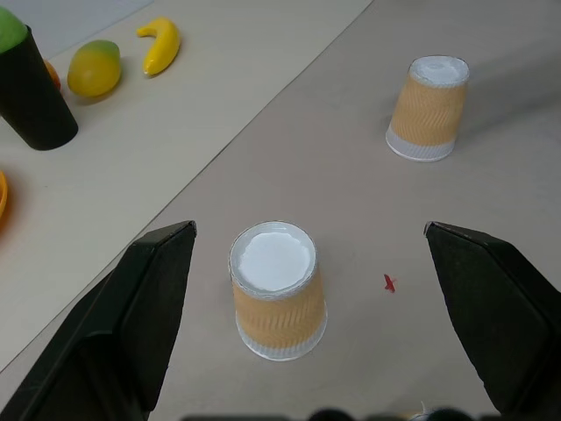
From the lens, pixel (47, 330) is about 27.5 cm away.
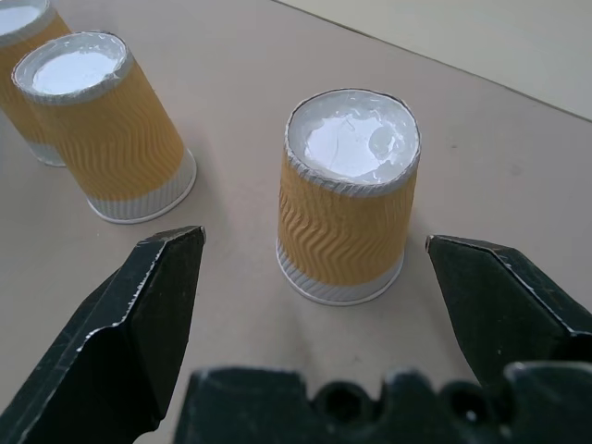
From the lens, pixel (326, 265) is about 15.9 cm away.
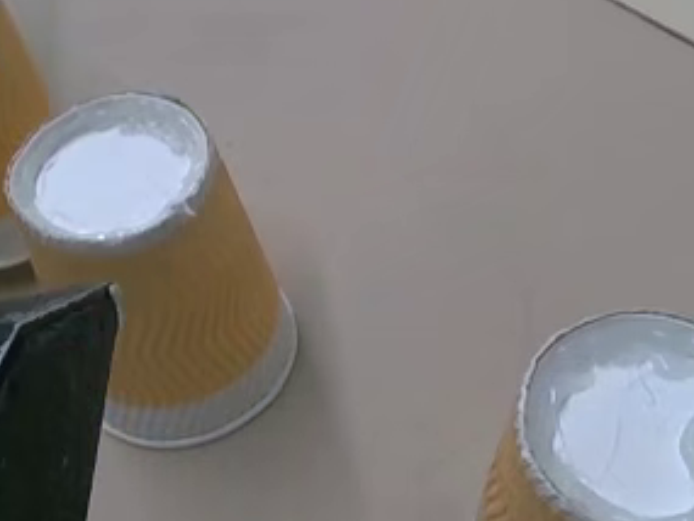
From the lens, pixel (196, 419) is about 27.5 cm away.
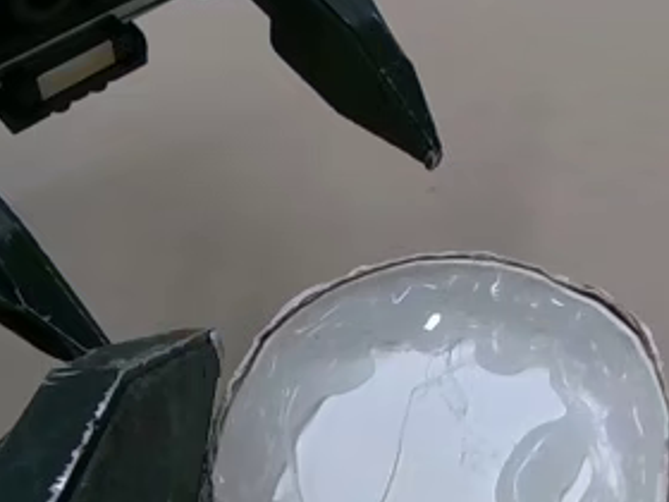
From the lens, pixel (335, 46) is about 19.7 cm away.
